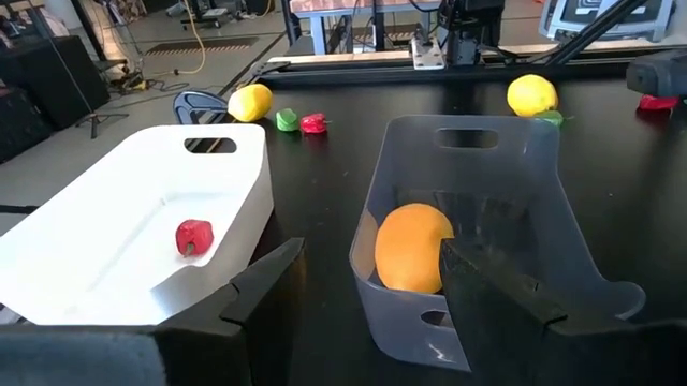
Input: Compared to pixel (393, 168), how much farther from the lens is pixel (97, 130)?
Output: approximately 2.347 metres
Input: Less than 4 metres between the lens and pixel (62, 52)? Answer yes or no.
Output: yes
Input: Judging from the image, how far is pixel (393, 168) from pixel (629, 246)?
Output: approximately 0.201 metres
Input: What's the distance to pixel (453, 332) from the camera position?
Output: approximately 0.186 metres
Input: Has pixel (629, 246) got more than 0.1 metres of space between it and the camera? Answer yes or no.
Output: yes
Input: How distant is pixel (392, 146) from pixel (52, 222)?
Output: approximately 0.276 metres
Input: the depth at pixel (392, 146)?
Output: approximately 0.313 metres
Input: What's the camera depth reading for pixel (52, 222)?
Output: approximately 0.259 metres
